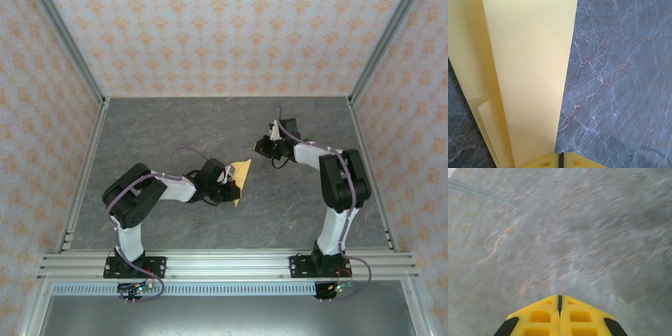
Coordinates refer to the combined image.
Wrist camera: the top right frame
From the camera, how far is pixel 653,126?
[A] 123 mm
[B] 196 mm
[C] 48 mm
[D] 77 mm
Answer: [B]
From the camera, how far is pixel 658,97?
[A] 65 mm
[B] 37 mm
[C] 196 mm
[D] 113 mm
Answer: [C]
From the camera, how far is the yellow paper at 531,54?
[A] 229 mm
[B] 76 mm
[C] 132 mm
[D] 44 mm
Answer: [B]
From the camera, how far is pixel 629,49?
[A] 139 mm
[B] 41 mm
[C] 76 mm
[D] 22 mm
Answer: [A]
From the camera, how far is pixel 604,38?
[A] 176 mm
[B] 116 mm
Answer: [B]
